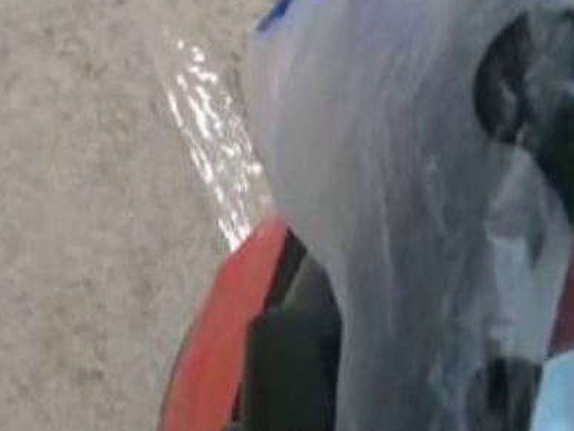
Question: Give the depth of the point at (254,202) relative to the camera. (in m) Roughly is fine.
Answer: 0.49 metres

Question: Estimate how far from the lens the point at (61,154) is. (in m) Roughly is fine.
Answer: 0.46 metres

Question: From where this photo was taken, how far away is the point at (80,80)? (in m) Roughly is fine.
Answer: 0.48 metres

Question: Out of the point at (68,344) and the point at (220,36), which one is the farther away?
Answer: The point at (220,36)

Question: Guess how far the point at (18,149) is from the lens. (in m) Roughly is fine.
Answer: 0.45 metres

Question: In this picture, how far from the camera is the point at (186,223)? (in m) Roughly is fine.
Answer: 0.47 metres

